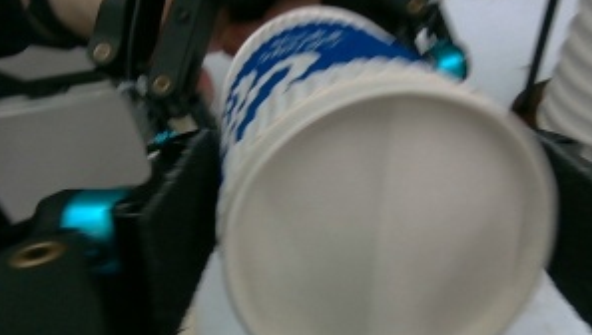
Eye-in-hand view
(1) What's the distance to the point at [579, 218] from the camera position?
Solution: That's 7.9 centimeters.
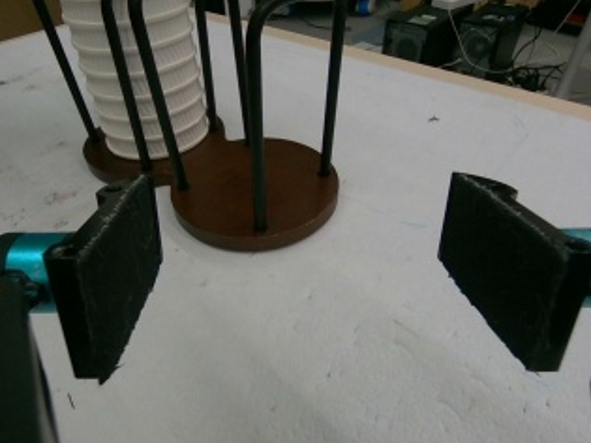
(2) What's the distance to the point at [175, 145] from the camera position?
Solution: That's 23.1 centimeters.
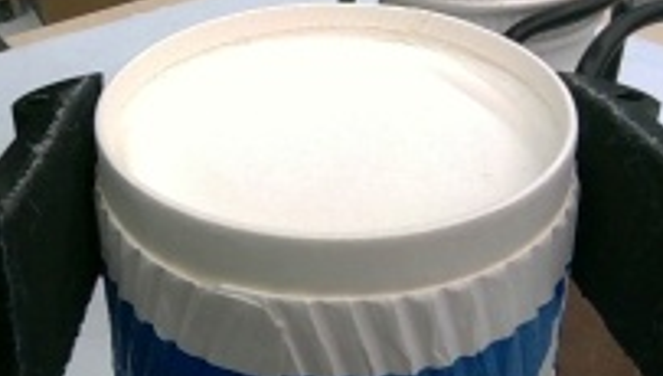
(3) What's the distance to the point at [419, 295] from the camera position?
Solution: That's 7.1 centimeters.
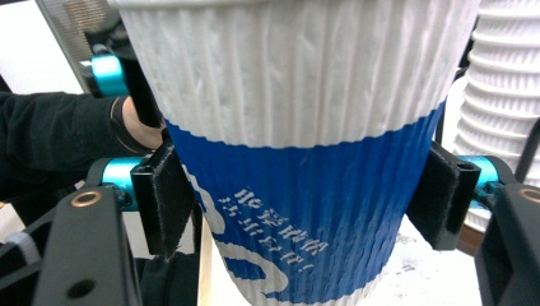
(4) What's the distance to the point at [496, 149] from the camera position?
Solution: That's 19.1 centimeters.
